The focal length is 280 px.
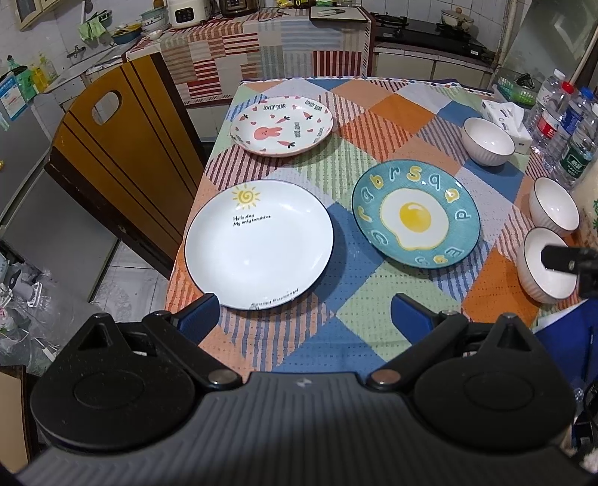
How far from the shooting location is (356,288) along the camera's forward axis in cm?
34.9

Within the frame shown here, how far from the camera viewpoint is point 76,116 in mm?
359

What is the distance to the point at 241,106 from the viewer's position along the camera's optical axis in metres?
0.603

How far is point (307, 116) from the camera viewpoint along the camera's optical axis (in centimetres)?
54.6

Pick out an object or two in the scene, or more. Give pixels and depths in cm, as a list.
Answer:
- bunny plate [281, 125]: 53.6 cm
- white sun plate [258, 245]: 38.5 cm
- kitchen counter [277, 37]: 112.8 cm
- teal fried-egg plate [416, 214]: 39.8 cm
- wooden chair [112, 156]: 45.8 cm

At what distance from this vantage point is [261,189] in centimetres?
41.8

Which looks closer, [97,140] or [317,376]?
[317,376]

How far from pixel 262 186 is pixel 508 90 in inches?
26.43

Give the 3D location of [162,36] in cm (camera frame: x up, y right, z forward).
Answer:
(111.1, -79.8, 114.1)

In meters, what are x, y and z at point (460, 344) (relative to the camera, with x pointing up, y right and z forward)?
(-0.040, 0.055, 0.081)

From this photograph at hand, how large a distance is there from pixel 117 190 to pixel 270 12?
1.346m

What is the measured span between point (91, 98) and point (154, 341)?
1.875ft

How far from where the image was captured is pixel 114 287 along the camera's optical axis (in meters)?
1.179

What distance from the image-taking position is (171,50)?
3.705 feet

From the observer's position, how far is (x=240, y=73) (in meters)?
1.290

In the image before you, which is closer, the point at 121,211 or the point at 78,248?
the point at 121,211

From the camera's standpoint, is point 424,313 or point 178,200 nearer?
point 424,313

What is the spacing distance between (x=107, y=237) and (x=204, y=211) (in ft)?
4.093
